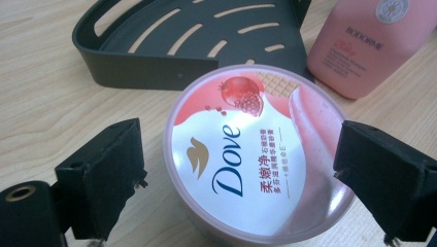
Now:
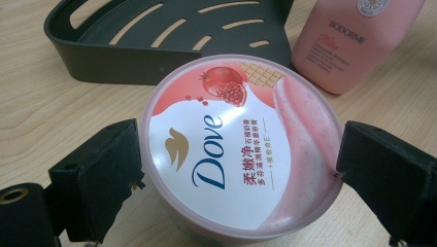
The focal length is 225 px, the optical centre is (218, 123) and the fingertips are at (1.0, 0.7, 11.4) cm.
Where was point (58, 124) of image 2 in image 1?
[84, 127]
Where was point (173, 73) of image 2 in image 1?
[193, 83]
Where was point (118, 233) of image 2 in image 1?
[139, 231]
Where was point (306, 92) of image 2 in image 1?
[321, 101]
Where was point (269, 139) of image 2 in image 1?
[285, 149]
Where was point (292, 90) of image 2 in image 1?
[307, 99]
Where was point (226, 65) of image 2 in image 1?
[243, 75]
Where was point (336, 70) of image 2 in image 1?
[352, 75]
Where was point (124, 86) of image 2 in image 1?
[144, 92]
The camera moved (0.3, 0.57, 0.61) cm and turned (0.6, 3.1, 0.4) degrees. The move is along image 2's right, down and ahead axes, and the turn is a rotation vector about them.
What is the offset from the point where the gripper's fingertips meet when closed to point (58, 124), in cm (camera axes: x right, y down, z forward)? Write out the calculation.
Same point in image 1: (84, 127)
Lens distortion: small
With the camera's turn undone = (84, 127) rotated by (-0.6, -3.1, -0.4) degrees = (67, 131)
Disparity in x = 67 - 58 = 9 px, too small to triangulate
Depth by eye: about 17.4 cm
Right of the camera: about -12.6 cm
Down from the camera: about 0.0 cm
From the fingertips = (right, down, depth) - fingertips = (-12.6, 0.0, 17.4) - (1.0, 0.7, 11.4) = (-13.6, -0.7, 6.0) cm
Between the fingers? no
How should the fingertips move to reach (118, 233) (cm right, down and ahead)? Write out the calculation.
Same point in image 1: (139, 231)
Lens distortion: small
With the camera's turn undone = (139, 231) rotated by (-0.6, -3.1, -0.4) degrees = (125, 237)
Disparity in x = 125 - 118 = 7 px, too small to triangulate
Depth by eye: about 13.9 cm
Right of the camera: about -6.3 cm
Down from the camera: about 6.9 cm
From the fingertips = (right, down, depth) - fingertips = (-6.3, 6.9, 13.9) - (1.0, 0.7, 11.4) = (-7.3, 6.2, 2.5) cm
Between the fingers? no
